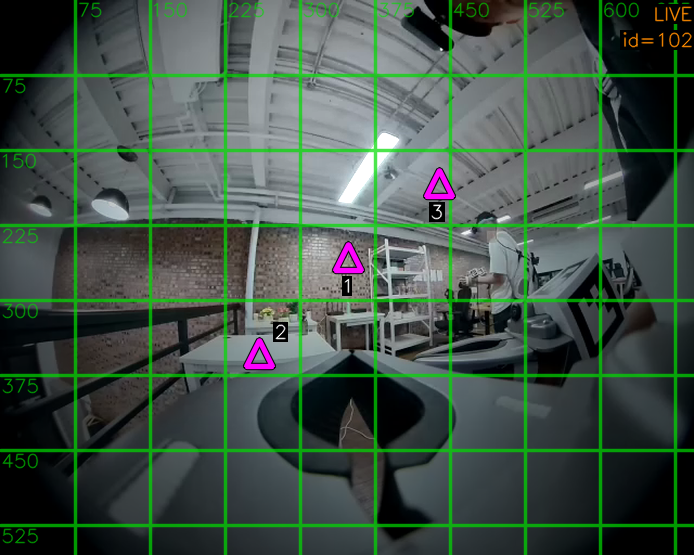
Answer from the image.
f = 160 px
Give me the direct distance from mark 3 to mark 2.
Around 11.1 feet
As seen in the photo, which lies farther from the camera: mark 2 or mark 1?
Mark 1
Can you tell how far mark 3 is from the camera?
Around 8.1 feet
